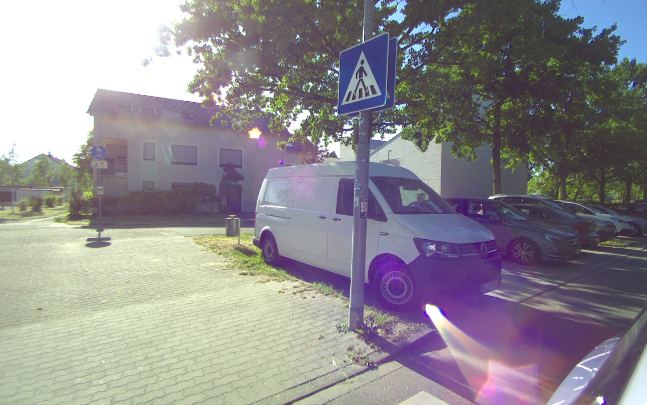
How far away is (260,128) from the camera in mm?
29395

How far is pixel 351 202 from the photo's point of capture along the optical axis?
5.68 meters

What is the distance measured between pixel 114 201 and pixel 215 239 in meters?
17.0

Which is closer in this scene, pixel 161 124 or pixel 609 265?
pixel 609 265

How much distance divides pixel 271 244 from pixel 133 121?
22943mm

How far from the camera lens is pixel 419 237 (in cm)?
430

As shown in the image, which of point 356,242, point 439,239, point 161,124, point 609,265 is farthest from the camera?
point 161,124

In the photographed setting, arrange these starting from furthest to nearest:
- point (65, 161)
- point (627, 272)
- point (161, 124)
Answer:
1. point (65, 161)
2. point (161, 124)
3. point (627, 272)

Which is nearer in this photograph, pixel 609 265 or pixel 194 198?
pixel 609 265

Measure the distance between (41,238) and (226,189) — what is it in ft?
55.4

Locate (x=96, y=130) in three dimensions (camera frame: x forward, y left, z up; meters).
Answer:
(23.99, 15.95, 4.72)

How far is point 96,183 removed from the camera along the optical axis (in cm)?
2401

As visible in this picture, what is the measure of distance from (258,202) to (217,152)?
21.6 meters

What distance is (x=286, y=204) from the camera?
22.4ft

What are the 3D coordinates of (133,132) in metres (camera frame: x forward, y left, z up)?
(25.06, 13.91, 4.75)

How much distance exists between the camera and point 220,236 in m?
10.7

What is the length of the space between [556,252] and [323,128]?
36.9 ft

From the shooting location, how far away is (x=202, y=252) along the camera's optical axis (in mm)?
7885

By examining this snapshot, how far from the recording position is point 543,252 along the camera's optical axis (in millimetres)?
7797

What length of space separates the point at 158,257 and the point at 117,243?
2587 mm

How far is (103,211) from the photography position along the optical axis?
22405mm

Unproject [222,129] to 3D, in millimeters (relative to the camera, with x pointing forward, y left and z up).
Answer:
(28004, 8084, 5592)

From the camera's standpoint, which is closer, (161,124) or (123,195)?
(123,195)
